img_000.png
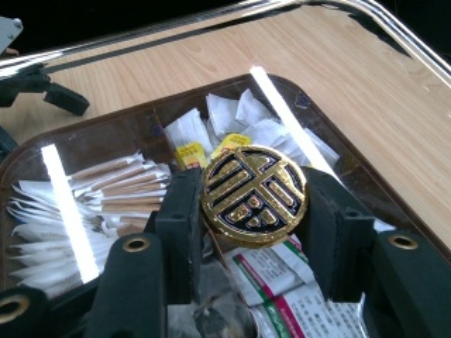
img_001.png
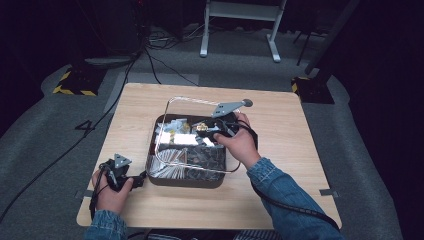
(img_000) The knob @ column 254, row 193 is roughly 3.1 centimetres across.
